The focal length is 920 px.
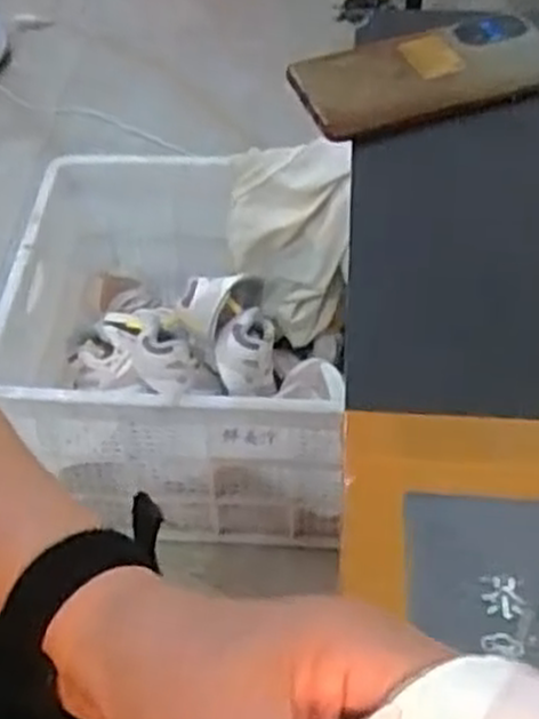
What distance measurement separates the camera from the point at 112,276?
4.332 ft

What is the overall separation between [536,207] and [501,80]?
9.0 cm

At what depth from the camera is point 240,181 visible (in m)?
1.175

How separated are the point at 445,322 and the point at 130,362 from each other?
2.246ft

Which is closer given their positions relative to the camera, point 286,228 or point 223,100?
point 286,228

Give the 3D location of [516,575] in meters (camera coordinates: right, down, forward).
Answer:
(0.099, 0.086, 0.370)

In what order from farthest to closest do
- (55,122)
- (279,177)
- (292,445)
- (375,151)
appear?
1. (55,122)
2. (279,177)
3. (292,445)
4. (375,151)

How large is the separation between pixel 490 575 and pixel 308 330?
865 mm

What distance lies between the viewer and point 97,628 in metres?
0.290

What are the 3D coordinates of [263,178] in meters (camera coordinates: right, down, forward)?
(-0.008, -0.230, 1.157)

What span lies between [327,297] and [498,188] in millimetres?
676

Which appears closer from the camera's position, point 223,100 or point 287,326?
point 287,326

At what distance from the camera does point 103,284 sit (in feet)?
4.310

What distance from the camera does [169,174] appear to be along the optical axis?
1217mm

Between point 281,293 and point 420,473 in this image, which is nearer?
point 420,473

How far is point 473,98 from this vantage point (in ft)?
1.838

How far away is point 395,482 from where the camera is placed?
400 mm

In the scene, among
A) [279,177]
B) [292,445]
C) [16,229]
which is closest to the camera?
[292,445]

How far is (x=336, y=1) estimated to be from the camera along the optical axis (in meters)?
1.954

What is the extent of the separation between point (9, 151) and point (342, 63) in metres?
1.278

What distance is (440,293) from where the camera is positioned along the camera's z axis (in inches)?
22.06

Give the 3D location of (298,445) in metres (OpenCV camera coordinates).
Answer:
(0.032, 0.095, 1.021)

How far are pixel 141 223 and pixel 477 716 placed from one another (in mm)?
1097
